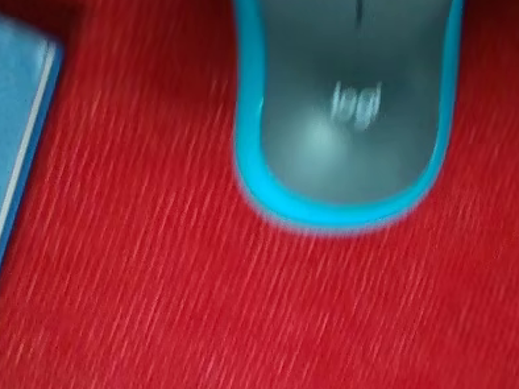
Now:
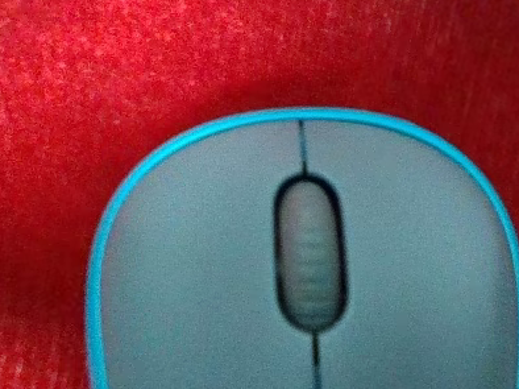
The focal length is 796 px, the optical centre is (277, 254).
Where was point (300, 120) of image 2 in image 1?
out of view
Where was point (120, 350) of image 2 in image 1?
out of view
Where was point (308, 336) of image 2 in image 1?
out of view
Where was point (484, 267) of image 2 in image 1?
out of view
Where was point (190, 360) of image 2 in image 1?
out of view
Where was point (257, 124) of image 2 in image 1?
out of view
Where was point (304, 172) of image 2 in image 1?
out of view
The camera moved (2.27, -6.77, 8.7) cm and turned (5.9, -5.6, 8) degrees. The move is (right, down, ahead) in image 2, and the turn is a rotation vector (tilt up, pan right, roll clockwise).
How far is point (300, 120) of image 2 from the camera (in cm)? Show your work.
Same point in image 1: out of view, so can't triangulate
Depth ~ 11.0 cm
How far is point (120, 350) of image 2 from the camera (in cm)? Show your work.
Same point in image 1: out of view, so can't triangulate
Depth ~ 10.1 cm
